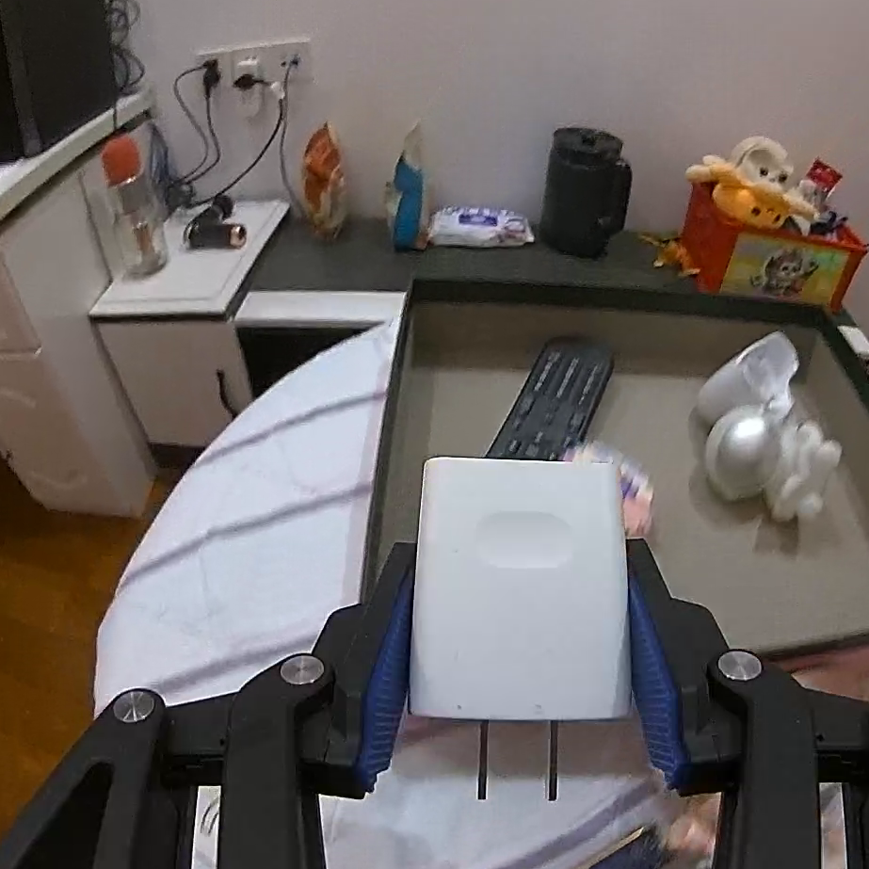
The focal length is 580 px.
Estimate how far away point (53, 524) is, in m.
0.99
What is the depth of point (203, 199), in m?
1.08
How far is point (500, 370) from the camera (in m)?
0.36
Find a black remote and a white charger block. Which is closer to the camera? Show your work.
Black remote: at (551, 416), depth ≈ 31.3 cm
White charger block: at (519, 599), depth ≈ 9.8 cm
Depths: 9.8 < 31.3
Closer: white charger block
